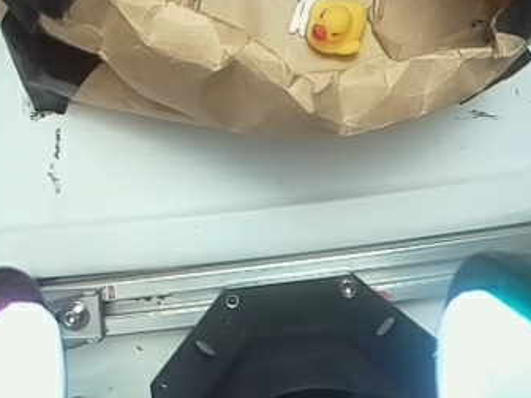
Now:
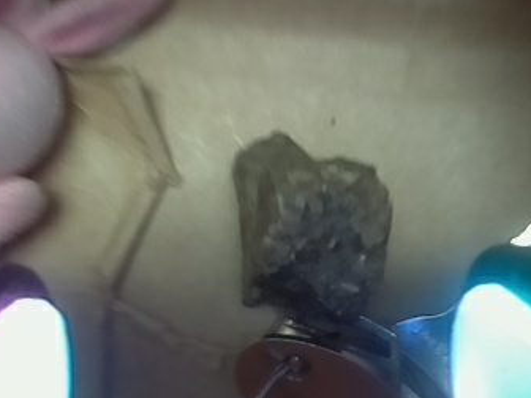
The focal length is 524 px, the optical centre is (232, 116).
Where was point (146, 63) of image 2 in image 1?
out of view
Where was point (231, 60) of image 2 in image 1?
out of view
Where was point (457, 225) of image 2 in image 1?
out of view
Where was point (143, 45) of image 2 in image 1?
out of view
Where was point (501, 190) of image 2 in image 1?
out of view
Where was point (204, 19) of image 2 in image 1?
out of view
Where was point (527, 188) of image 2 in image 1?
out of view
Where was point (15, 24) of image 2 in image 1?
out of view
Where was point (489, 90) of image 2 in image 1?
out of view
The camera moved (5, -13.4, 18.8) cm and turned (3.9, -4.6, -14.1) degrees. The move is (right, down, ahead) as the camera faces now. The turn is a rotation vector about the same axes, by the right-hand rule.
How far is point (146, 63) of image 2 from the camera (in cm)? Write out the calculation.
Match in image 1: out of view, so can't triangulate
Depth ≈ 12.3 cm
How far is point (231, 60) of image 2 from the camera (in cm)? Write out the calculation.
Match in image 1: out of view, so can't triangulate
Depth ≈ 12.2 cm
